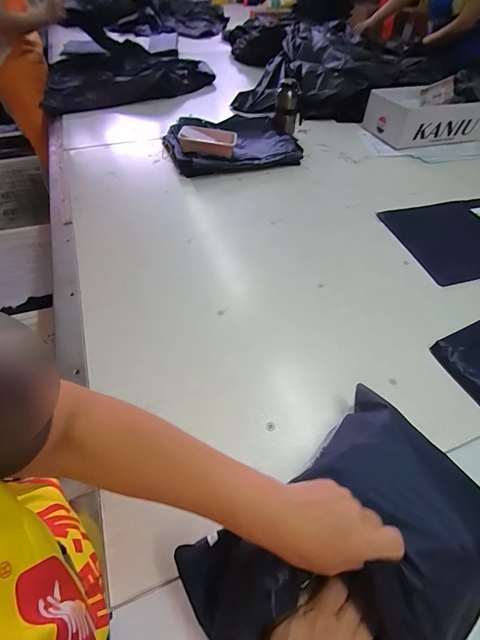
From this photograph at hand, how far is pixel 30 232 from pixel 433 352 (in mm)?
1648

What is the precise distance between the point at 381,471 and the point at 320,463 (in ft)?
0.22

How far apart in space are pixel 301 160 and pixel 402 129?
39.7cm

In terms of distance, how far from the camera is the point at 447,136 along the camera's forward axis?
1124 mm

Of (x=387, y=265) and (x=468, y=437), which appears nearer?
(x=468, y=437)

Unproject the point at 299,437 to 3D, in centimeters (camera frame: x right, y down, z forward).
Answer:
(8.8, 17.3, 48.5)

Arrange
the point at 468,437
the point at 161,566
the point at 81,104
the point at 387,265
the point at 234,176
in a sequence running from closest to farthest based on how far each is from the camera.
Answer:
the point at 161,566 < the point at 468,437 < the point at 387,265 < the point at 234,176 < the point at 81,104

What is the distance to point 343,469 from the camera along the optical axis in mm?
373

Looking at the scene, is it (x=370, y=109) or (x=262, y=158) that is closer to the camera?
(x=262, y=158)

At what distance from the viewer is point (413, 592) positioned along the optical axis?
0.30 meters

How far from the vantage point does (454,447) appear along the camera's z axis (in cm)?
47.9

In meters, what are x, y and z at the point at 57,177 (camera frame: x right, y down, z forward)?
(-0.545, -0.426, 0.979)

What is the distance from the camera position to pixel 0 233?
1489 millimetres

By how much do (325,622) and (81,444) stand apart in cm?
26.8

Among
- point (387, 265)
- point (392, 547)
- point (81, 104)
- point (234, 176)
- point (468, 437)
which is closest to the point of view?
point (392, 547)

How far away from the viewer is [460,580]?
315mm

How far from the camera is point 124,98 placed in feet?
4.59

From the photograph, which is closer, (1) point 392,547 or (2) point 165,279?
(1) point 392,547

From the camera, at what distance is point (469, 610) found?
313 millimetres

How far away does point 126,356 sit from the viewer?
833 millimetres

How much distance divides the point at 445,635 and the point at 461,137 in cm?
138.8

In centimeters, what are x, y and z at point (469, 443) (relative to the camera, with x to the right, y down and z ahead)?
(34.0, 18.2, 48.6)

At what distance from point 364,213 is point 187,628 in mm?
859
